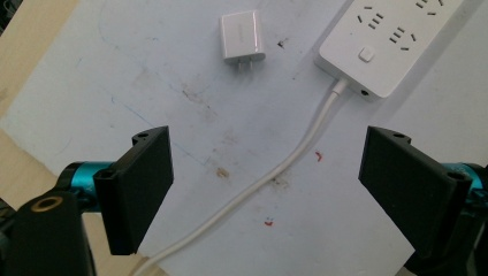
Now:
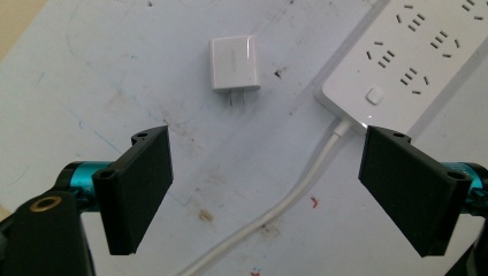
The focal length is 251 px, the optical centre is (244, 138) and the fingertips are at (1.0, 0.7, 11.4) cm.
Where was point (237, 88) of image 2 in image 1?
[245, 57]
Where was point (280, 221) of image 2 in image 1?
[288, 174]
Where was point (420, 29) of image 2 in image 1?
out of view
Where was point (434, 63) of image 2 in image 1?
[420, 21]
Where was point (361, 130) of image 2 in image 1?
[359, 89]
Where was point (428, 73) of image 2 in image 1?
[415, 30]
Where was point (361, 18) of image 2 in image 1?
out of view
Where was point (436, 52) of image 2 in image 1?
[422, 11]
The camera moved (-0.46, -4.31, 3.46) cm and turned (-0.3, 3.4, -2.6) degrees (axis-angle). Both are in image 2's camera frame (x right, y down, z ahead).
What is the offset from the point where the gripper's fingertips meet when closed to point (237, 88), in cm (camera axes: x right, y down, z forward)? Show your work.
In image 1: (245, 57)
Lens distortion: small
With the camera's turn undone = (245, 57) rotated by (0.3, -3.4, 2.6) degrees = (234, 55)
Disparity in y = 55 - 88 = -33 px
Pixels from centre = 55 - 138 = -83 px
Depth = (focal length · move down - pixels from centre · move ahead) / disparity = (251 · (-4.31) - (-83) · 3.46) / (-33) = (-1081.81 - (-287.18)) / (-33) = -794.63 / (-33) = 24.1 cm
Right of the camera = (x - centre x) · depth / focal length = (237 - 244) · 24.1 / 251 = -0.7 cm
Down from the camera = (y - centre y) · depth / focal length = (88 - 138) · 24.1 / 251 = -4.8 cm
From the fingertips = (right, down, depth) - fingertips = (-0.7, -4.8, 24.1) - (1.0, 0.7, 11.4) = (-1.7, -5.5, 12.7) cm
Between the fingers? no
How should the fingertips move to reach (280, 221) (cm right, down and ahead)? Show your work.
In image 1: (288, 174)
Lens distortion: small
With the camera's turn undone = (288, 174) rotated by (0.3, -3.4, 2.6) degrees = (271, 174)
Disparity in y = 174 - 221 = -47 px
Pixels from centre = 174 - 138 = 36 px
Depth = (focal length · move down - pixels from centre · move ahead) / disparity = (251 · (-4.31) - 36 · 3.46) / (-47) = (-1081.81 - 124.56) / (-47) = -1206.37 / (-47) = 25.7 cm
Right of the camera = (x - centre x) · depth / focal length = (280 - 244) · 25.7 / 251 = 3.7 cm
Down from the camera = (y - centre y) · depth / focal length = (221 - 138) · 25.7 / 251 = 8.5 cm
From the fingertips = (right, down, depth) - fingertips = (3.7, 8.5, 25.7) - (1.0, 0.7, 11.4) = (2.7, 7.8, 14.3) cm
Between the fingers? no
